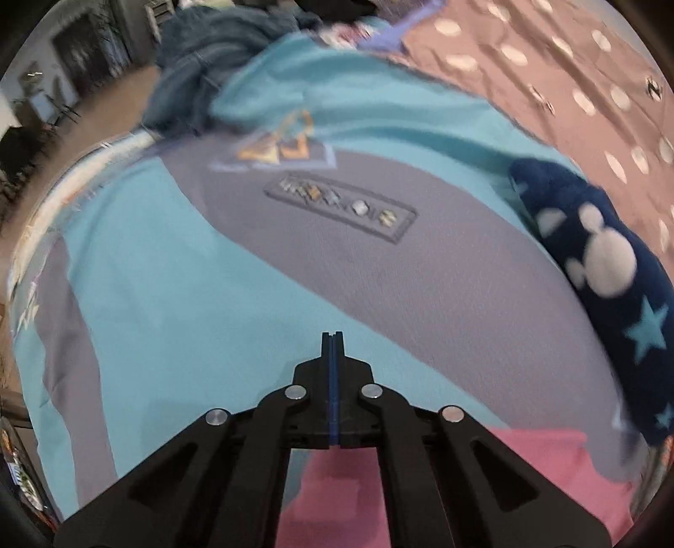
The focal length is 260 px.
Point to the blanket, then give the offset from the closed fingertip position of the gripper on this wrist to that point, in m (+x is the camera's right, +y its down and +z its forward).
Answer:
[190, 295], offset (-0.150, -0.013, 0.108)

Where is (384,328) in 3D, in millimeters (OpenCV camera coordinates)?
(30, 33, 152)

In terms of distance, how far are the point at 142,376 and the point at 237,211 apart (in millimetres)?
210

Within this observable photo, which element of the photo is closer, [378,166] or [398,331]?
[398,331]

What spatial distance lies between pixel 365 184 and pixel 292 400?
203 millimetres

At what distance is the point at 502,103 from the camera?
0.309 meters

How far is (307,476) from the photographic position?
9.9cm

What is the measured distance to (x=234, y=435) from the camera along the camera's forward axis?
6.5 cm

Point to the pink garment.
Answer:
[337,485]

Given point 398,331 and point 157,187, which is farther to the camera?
point 157,187

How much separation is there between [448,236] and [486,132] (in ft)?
0.678

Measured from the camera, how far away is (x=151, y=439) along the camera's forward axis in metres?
0.137

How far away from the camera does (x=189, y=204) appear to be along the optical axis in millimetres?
328

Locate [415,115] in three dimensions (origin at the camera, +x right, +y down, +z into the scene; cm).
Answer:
(10.7, -20.7, 28.3)

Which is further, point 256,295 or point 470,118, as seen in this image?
point 470,118

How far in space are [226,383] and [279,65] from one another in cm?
50.4

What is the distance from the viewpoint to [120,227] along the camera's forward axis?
11.60 inches

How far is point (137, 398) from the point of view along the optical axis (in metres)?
0.168

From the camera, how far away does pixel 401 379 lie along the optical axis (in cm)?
13.1
